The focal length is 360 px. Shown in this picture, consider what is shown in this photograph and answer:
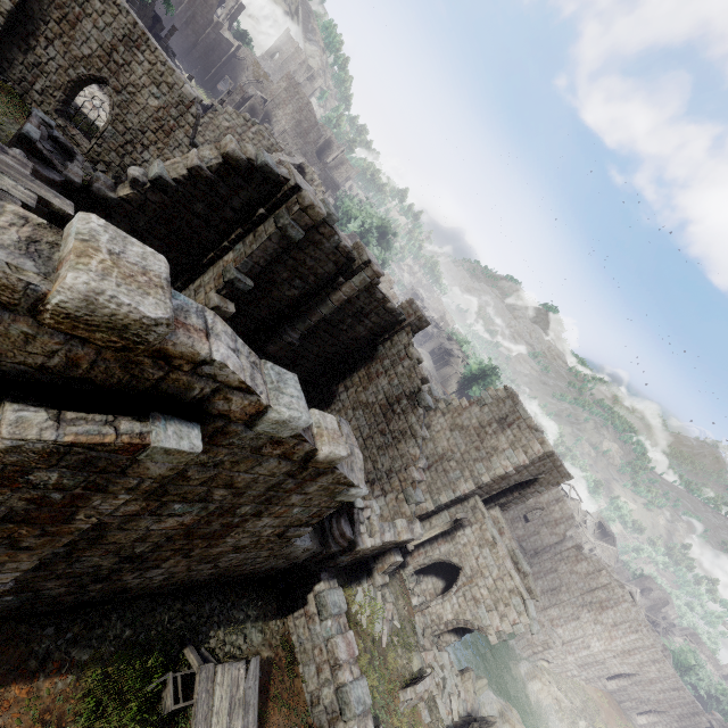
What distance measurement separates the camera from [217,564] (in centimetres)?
825

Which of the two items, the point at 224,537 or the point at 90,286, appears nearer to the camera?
the point at 90,286

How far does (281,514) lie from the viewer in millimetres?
6926

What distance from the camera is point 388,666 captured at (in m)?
13.7

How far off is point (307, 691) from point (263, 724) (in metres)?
1.73

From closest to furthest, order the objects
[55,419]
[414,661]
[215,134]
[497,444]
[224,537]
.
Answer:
[55,419] < [224,537] < [414,661] < [497,444] < [215,134]

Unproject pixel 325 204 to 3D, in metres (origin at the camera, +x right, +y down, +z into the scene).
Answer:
(-1.33, -5.59, 12.73)

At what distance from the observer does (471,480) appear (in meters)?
18.9

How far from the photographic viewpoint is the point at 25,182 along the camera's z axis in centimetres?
504

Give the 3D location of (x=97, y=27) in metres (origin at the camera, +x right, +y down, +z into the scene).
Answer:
(-11.47, -14.45, 15.65)

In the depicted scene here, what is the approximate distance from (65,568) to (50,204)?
17.6 feet

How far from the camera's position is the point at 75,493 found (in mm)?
3146

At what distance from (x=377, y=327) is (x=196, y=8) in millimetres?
67313

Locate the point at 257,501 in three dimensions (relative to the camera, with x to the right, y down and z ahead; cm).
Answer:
(-173, 223, 593)

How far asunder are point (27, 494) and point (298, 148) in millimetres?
80680

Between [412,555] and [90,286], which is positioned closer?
[90,286]

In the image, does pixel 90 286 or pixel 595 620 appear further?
pixel 595 620

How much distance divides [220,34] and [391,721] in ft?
276

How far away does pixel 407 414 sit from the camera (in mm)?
17016

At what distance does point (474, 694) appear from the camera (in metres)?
19.2

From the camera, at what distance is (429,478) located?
2030 centimetres

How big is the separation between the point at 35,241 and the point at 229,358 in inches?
57.5

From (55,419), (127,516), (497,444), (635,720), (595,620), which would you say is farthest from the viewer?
(635,720)
